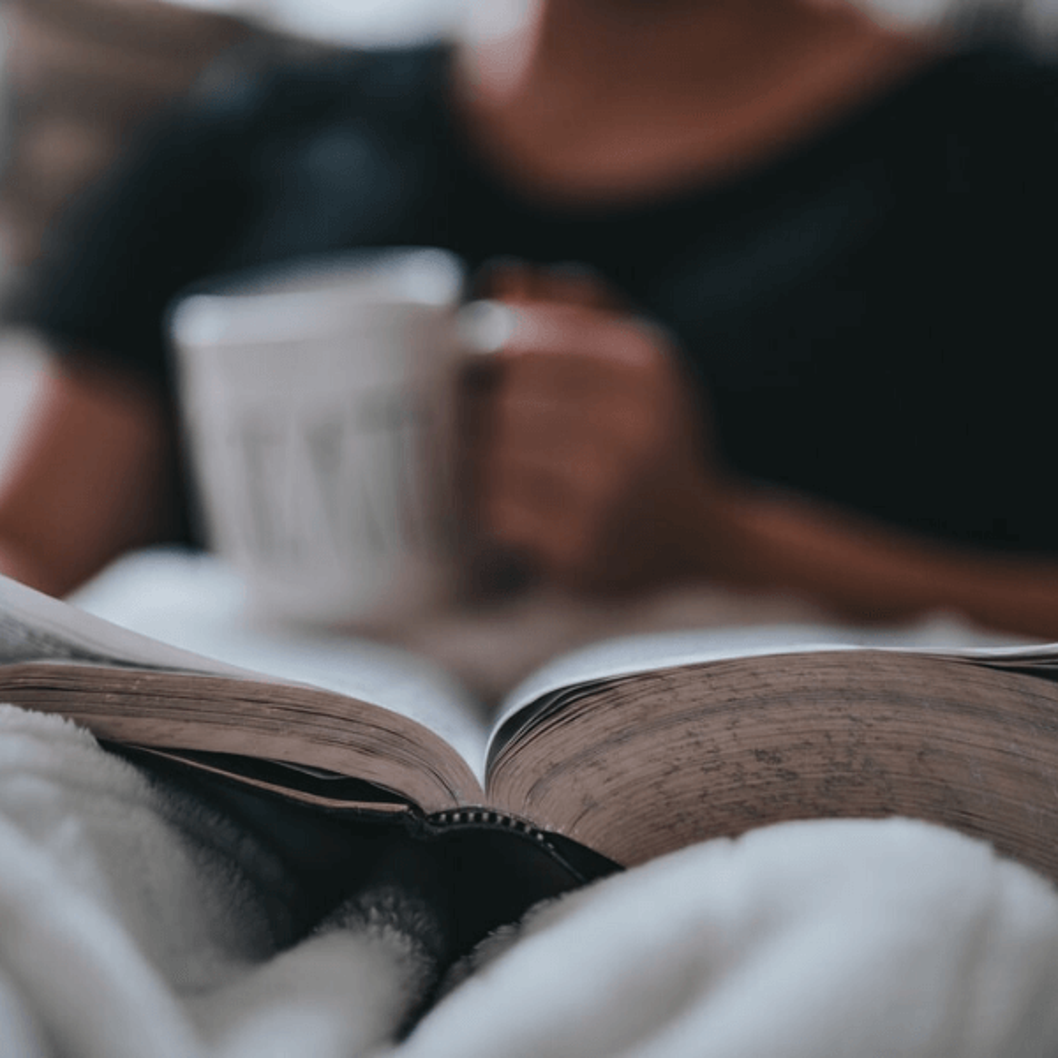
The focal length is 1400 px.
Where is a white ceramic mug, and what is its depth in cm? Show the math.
Location: (327, 429)
Edges: (320, 263), (337, 619)
Size in the image = √((337 − 320)² + (619 − 263)²) = 356 px
True size ≈ 11.0 cm
Distance = focal length × true size ÷ size in the image = 1400 × 11.0 ÷ 356 = 43.3 cm
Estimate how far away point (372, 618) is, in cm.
44.7
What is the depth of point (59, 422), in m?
0.551
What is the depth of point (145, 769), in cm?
31.0
